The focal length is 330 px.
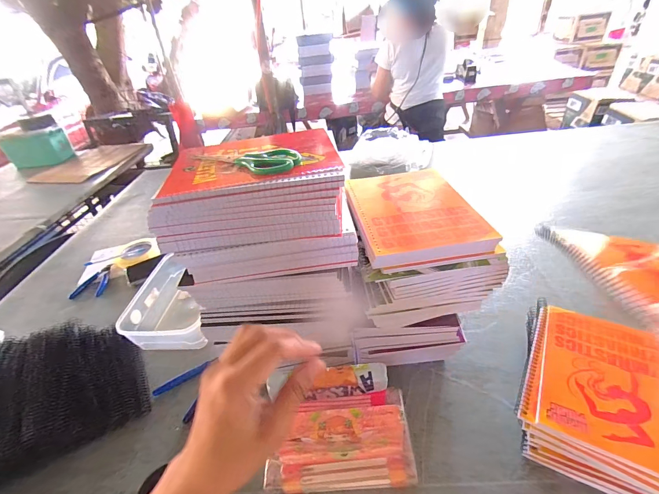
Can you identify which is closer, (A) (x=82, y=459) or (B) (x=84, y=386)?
(A) (x=82, y=459)

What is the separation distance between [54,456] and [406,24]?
6.642 feet

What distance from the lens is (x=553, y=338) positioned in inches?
17.70

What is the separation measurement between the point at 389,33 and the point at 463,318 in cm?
169.2

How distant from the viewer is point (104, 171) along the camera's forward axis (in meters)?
1.972

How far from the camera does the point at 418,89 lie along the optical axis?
1.766 metres

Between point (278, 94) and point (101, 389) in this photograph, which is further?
point (278, 94)

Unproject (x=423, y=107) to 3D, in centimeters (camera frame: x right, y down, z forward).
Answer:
(55.1, -82.0, 192.1)

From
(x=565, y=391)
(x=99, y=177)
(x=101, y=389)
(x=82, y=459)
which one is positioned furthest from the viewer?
(x=99, y=177)

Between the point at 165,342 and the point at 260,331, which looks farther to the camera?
the point at 165,342

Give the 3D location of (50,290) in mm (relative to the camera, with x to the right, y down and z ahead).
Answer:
(-691, 108, 808)

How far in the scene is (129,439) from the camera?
485 mm

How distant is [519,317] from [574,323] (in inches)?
4.43

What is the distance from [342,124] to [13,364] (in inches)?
96.25

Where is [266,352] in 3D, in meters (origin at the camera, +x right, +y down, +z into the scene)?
(-0.044, 0.074, 0.227)

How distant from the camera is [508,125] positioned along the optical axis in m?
2.408

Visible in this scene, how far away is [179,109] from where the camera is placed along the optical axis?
2.235m

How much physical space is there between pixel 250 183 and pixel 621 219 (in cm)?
95.4

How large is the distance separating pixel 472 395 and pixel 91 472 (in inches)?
21.85

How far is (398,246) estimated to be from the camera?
14.45 inches

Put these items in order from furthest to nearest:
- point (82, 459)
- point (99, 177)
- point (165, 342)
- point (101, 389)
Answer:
point (99, 177)
point (165, 342)
point (101, 389)
point (82, 459)

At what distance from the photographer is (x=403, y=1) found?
1600mm

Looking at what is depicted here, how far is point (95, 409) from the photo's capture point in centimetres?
52.4
